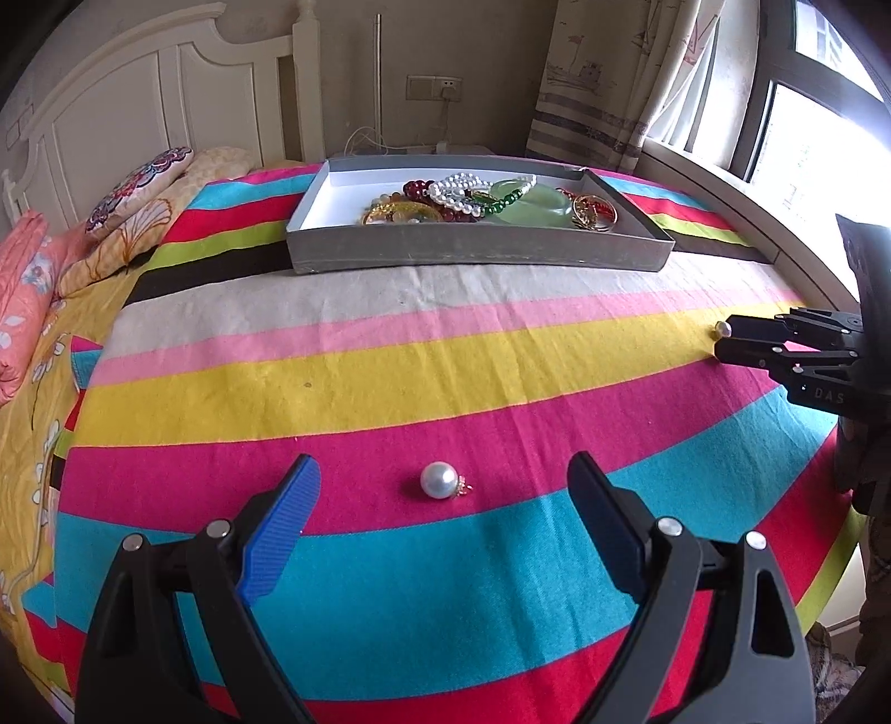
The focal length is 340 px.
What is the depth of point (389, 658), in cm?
8.3
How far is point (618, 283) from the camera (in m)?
0.224
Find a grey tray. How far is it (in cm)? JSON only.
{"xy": [479, 251], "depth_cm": 21.2}
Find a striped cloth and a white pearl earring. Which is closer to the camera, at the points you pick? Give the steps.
Striped cloth: pixel (390, 356), depth ≈ 16.6 cm
White pearl earring: pixel (438, 481), depth ≈ 11.7 cm
Depths: 11.7 < 16.6
Closer: white pearl earring
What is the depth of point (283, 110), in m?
0.723
